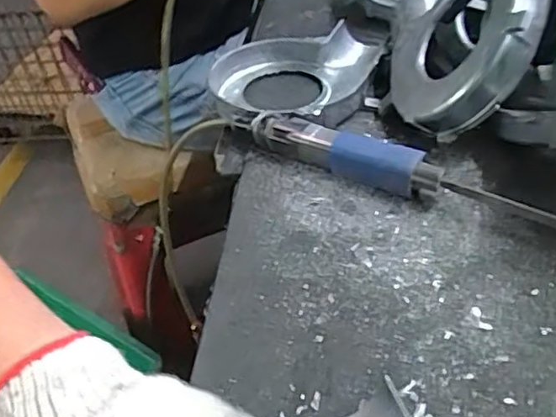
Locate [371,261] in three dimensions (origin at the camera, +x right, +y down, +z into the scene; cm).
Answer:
(6.4, 3.6, 42.2)

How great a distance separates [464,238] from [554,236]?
5.9cm

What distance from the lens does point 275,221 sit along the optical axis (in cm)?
46.4

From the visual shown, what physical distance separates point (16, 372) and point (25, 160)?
1782mm

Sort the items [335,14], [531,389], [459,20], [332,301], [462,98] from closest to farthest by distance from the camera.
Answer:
[531,389], [332,301], [462,98], [459,20], [335,14]

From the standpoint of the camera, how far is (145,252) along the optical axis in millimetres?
986

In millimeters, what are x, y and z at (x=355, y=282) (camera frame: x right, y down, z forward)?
(52, 49, 410)

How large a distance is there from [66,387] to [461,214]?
0.956 feet

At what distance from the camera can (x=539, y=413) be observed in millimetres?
324

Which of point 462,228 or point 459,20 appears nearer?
point 462,228

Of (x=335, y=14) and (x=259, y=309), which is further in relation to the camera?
(x=335, y=14)

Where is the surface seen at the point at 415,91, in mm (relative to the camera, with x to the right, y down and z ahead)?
(118, -100, 523)

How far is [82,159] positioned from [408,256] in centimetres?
71.4

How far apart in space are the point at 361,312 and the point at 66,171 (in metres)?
1.660

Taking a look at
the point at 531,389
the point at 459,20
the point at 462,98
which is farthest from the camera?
the point at 459,20

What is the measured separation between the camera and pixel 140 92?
89.6cm

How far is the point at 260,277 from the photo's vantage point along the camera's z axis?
0.423 m

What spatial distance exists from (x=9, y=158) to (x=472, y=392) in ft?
6.146

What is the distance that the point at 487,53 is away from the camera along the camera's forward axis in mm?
448

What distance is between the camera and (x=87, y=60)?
0.943 meters

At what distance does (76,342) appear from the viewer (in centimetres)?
30.5

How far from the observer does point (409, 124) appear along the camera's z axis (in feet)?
1.690
